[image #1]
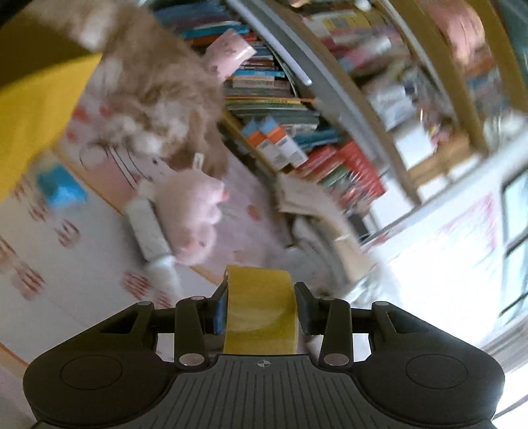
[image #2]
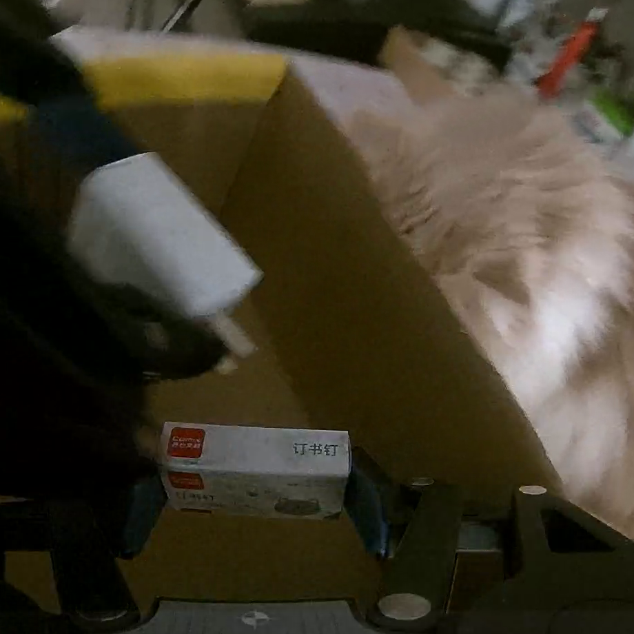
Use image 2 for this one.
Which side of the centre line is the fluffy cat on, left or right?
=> Right.
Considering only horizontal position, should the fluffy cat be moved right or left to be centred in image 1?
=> Right.
